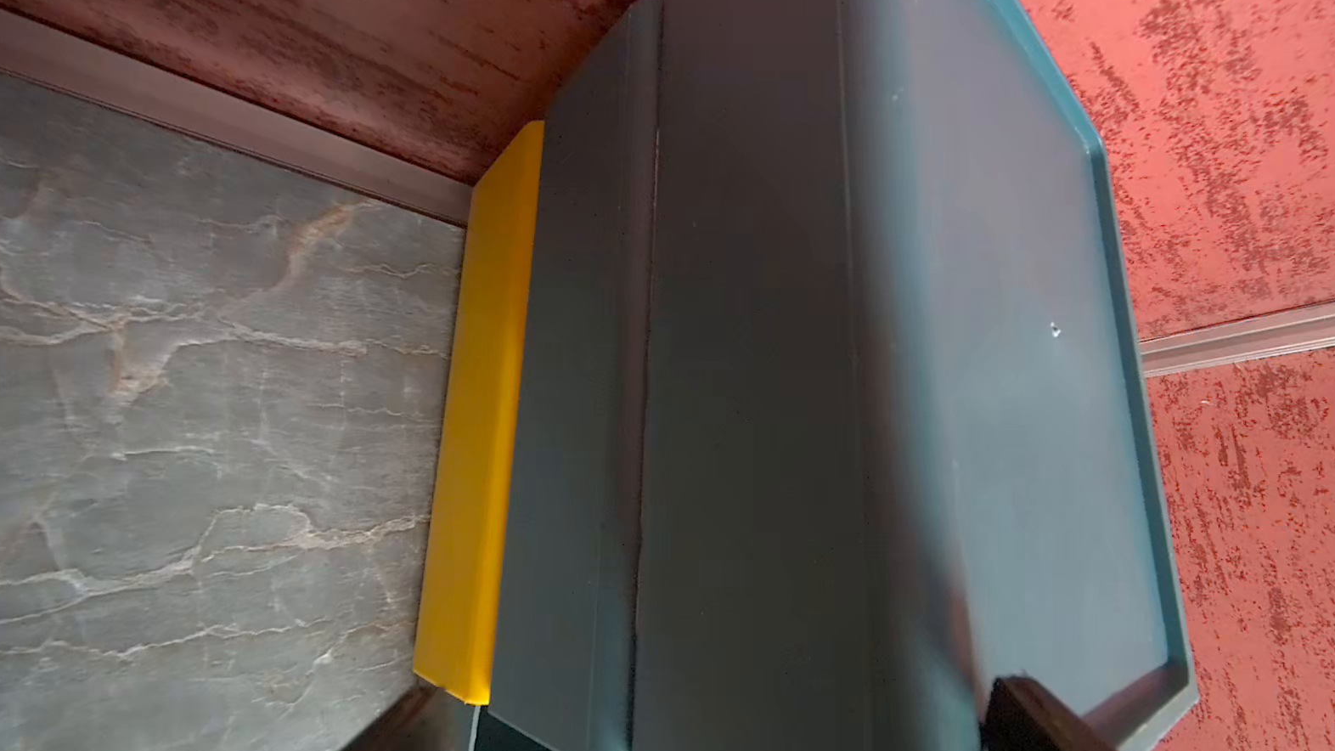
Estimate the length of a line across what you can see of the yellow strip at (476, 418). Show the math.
True span ≈ 19.6 cm
Edge pixels: (450, 692), (502, 153)
Span in pixels = √((502 - 450)² + (692 - 153)²) = 542 px
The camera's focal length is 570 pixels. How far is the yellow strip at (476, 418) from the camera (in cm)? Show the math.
Depth = focal length · true span / span in pixels = 570 · 19.6 / 542 = 20.6 cm
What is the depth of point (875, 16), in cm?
11.1
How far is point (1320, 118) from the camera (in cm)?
27.1
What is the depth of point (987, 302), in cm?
12.7
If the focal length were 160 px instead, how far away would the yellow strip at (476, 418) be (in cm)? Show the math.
Depth = focal length · true span / span in pixels = 160 · 19.6 / 542 = 5.8 cm
